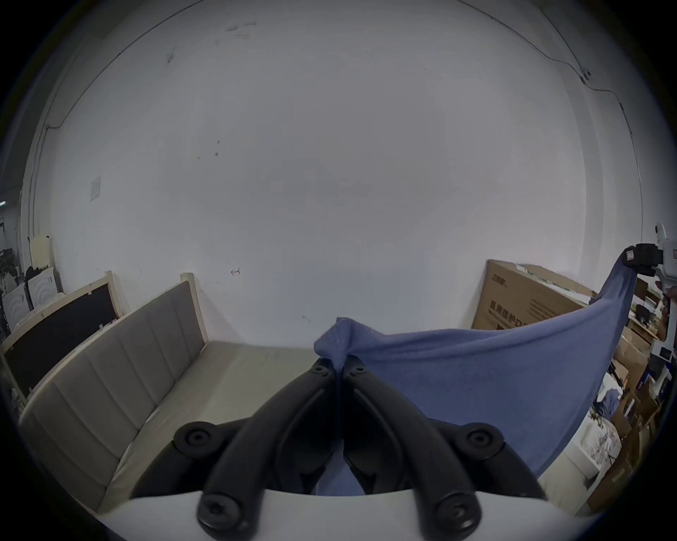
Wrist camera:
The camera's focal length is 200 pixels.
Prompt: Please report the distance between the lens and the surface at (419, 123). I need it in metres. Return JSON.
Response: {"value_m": 0.689}

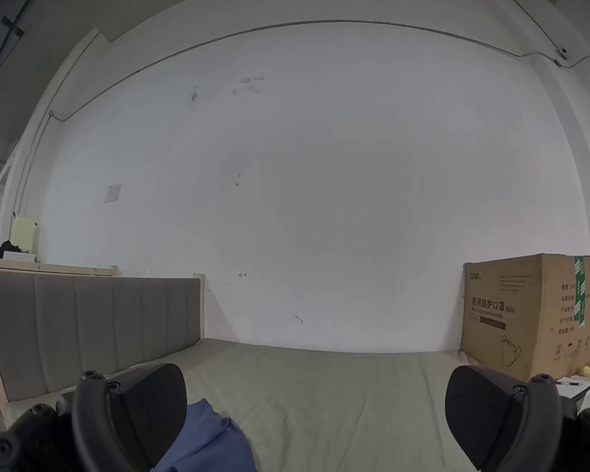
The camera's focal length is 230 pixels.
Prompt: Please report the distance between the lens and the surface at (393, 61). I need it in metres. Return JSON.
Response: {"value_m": 1.412}

